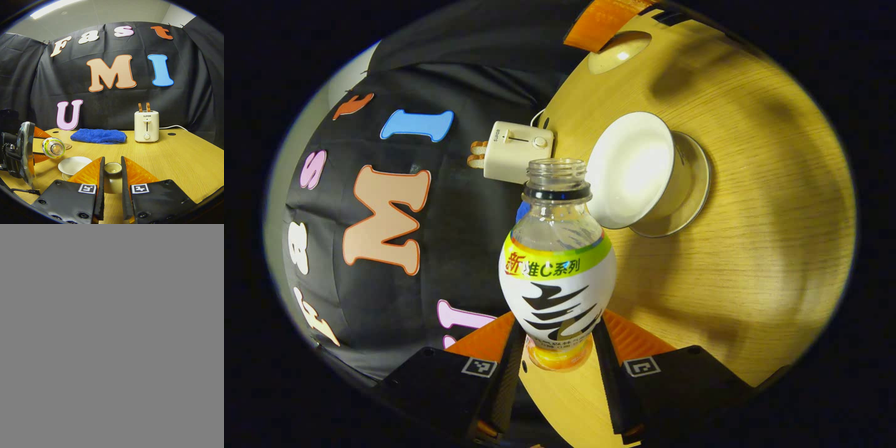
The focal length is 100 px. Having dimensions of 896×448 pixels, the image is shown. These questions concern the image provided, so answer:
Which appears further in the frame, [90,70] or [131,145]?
[90,70]

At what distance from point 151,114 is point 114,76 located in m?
0.501

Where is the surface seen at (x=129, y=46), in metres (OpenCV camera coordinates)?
(0.160, -0.681, 0.710)

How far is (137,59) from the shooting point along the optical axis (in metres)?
0.702

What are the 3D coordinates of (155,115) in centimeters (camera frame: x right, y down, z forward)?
(21.3, 1.9, 44.8)

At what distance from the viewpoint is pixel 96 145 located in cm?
49.1

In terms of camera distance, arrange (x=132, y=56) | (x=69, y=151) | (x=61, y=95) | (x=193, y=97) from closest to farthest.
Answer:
1. (x=69, y=151)
2. (x=193, y=97)
3. (x=132, y=56)
4. (x=61, y=95)

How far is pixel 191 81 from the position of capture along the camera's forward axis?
0.537m

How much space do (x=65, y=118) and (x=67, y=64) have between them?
2.290 ft

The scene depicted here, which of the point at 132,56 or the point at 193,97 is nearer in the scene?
the point at 193,97

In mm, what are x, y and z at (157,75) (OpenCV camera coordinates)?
(343, -321, 654)

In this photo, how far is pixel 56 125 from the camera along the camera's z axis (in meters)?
0.979

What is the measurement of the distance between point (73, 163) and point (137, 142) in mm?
365

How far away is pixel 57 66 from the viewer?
0.963 m

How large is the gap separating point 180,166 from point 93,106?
80.7 cm

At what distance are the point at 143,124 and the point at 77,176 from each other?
1.430ft

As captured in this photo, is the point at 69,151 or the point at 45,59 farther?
the point at 45,59

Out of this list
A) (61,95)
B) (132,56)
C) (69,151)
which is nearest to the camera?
(69,151)

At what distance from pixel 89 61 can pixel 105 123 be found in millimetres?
683

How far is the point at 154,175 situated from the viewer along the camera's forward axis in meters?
0.197

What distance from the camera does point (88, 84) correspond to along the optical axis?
86.0cm

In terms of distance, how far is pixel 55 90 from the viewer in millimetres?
961

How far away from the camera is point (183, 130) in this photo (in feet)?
1.877
